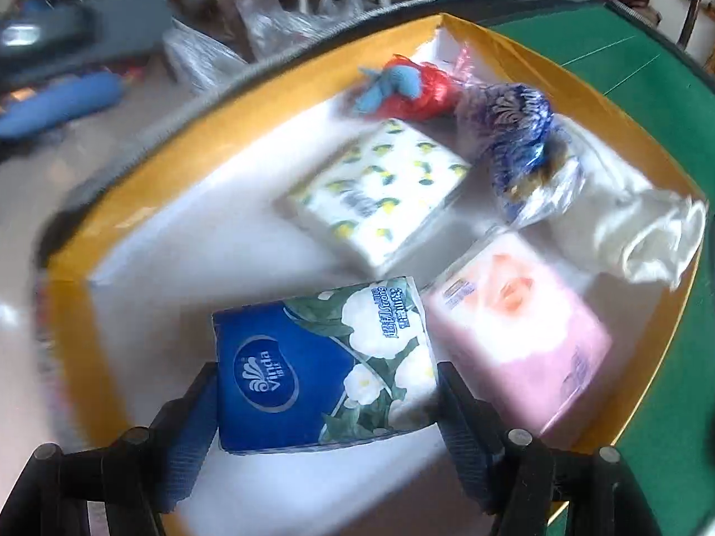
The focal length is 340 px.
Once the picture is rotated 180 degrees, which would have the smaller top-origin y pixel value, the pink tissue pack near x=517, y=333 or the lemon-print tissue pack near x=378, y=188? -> The pink tissue pack
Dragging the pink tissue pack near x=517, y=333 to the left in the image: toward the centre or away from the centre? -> Toward the centre
